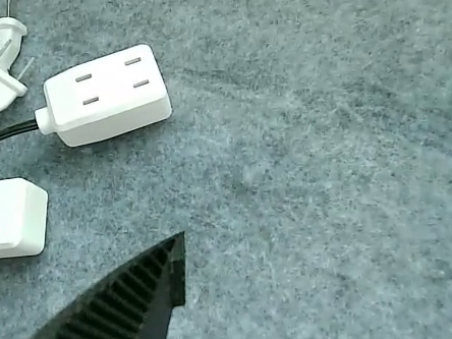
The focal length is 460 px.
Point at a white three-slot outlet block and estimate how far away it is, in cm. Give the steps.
Position in the image: (105, 96)
Opposite edges: (44, 118), (162, 79)
Size in pixels = √((162 - 44)² + (118 - 79)²) = 124 px
Physical size ≈ 5.1 cm
Distance from the camera = focal length × physical size / size in pixels = 460 × 5.1 / 124 = 18.9 cm
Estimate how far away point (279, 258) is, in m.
0.179
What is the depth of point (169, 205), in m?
0.193
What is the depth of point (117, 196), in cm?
19.8
